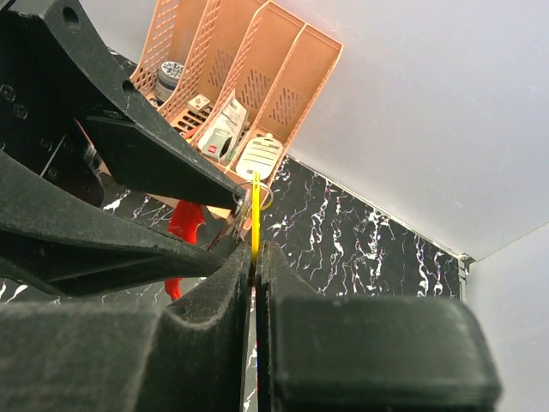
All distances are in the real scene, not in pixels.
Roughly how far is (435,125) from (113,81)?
69.0 centimetres

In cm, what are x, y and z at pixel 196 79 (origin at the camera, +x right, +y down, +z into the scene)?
(-17.0, -28.1, 72.8)

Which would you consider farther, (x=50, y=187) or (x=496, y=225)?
(x=496, y=225)

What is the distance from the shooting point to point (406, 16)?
591mm

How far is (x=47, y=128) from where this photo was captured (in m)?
0.136

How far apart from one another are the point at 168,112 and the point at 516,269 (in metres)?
0.812

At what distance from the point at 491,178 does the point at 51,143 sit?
0.808 m

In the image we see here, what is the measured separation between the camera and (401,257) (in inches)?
30.08

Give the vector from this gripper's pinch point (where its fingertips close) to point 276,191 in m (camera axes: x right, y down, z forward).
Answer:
(0.011, -0.054, 0.582)

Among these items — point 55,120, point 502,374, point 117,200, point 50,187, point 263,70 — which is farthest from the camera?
point 263,70

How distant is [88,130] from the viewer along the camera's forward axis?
0.499ft

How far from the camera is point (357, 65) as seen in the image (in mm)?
668

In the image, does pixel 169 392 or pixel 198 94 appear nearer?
pixel 169 392

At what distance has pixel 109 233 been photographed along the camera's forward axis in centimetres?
12.5

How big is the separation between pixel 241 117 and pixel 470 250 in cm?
66.1

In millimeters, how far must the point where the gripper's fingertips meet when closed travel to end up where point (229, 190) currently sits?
40

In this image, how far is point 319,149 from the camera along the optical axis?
0.816m

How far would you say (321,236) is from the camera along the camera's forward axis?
70.2cm

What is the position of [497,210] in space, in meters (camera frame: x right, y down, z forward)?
(0.507, 0.003, 0.761)

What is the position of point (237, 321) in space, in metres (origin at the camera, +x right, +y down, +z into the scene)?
(-0.010, 0.029, 0.088)

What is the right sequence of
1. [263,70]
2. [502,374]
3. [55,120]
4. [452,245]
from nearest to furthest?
[502,374], [55,120], [263,70], [452,245]

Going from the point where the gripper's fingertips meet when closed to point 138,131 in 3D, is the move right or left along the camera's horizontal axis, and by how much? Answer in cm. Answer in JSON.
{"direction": "left", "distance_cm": 5.2}

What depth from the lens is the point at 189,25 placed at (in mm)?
674

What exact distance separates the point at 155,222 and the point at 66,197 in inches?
18.59

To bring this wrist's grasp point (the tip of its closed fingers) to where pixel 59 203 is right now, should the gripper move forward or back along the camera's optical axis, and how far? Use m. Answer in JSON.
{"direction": "back", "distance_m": 0.037}

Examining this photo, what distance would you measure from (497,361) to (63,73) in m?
0.154
